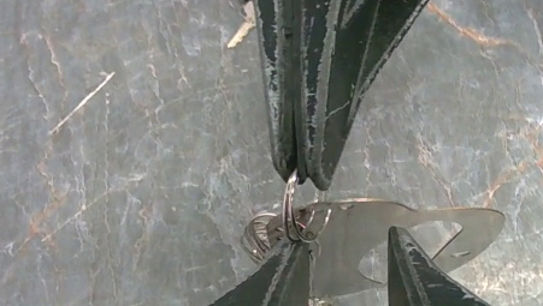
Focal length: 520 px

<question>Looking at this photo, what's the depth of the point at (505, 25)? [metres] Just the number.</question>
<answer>0.383</answer>
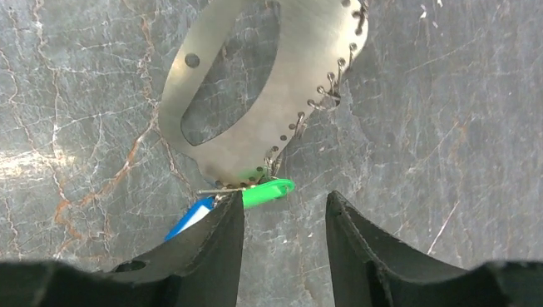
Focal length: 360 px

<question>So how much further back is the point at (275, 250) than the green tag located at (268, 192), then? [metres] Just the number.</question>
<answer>0.043</answer>
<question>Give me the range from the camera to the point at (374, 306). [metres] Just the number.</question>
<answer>0.063</answer>
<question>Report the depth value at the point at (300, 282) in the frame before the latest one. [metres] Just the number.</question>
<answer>0.117</answer>
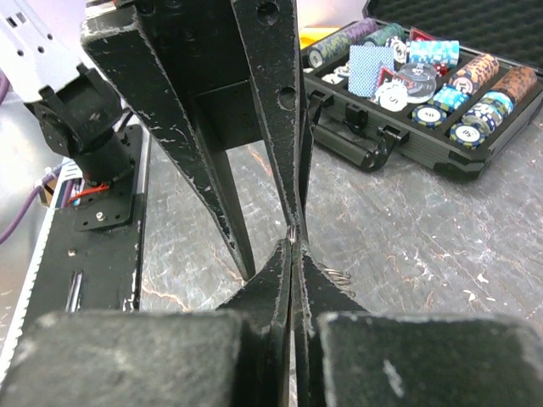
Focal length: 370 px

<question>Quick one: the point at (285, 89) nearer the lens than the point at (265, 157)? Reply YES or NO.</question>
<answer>YES</answer>
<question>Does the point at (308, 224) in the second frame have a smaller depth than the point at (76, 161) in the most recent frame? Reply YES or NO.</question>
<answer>YES</answer>
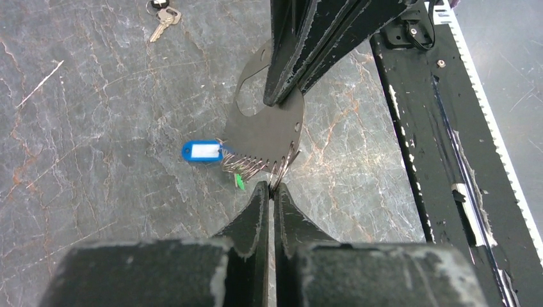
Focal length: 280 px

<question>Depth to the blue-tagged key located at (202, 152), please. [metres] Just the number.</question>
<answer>0.283</answer>
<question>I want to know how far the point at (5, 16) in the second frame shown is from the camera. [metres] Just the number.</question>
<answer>0.191</answer>
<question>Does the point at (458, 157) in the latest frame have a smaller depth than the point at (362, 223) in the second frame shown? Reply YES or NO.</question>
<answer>NO</answer>
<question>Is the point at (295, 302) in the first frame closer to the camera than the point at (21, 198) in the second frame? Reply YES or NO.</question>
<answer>YES</answer>
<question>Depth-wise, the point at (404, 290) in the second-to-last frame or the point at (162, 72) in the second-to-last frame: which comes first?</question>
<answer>point at (162, 72) in the second-to-last frame</answer>
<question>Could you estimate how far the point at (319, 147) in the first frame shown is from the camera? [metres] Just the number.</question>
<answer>0.117</answer>
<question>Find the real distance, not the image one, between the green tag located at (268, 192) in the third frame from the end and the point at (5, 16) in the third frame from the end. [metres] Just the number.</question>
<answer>0.174</answer>
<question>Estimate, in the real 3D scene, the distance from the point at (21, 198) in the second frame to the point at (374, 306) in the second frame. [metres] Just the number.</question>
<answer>0.214</answer>
